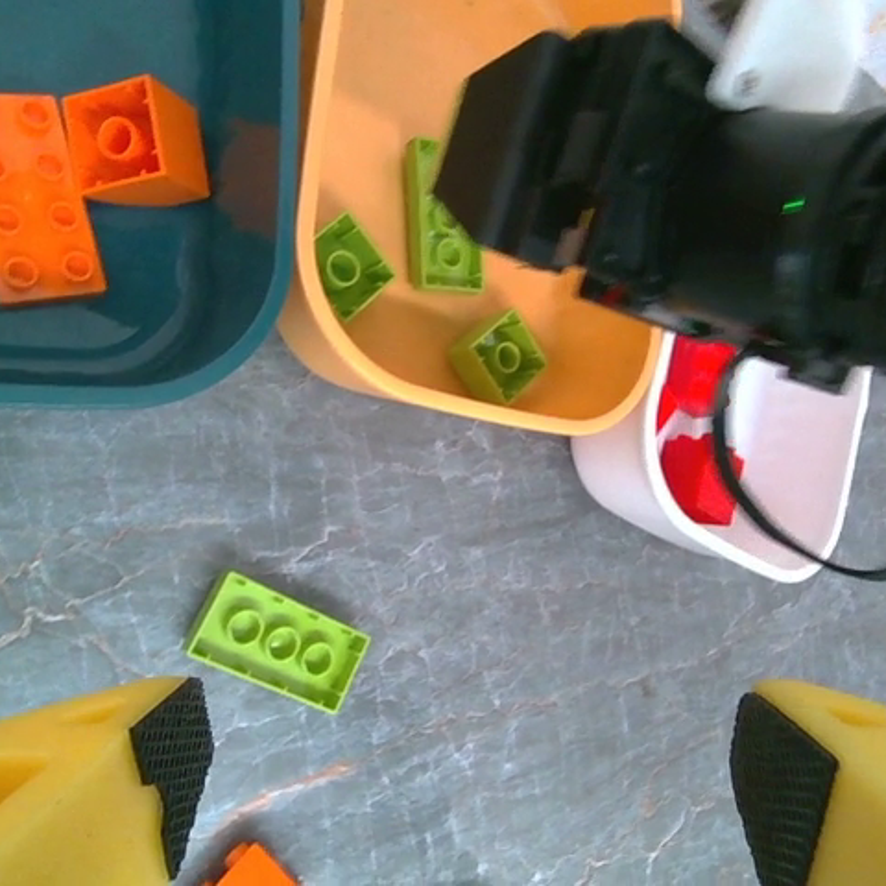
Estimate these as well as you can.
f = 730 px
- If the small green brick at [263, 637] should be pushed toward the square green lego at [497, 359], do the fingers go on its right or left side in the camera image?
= left
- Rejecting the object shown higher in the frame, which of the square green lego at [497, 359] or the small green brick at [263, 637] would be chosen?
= the small green brick
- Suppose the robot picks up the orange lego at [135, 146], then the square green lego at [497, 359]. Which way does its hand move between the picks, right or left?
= right
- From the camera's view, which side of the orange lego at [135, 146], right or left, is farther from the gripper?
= left
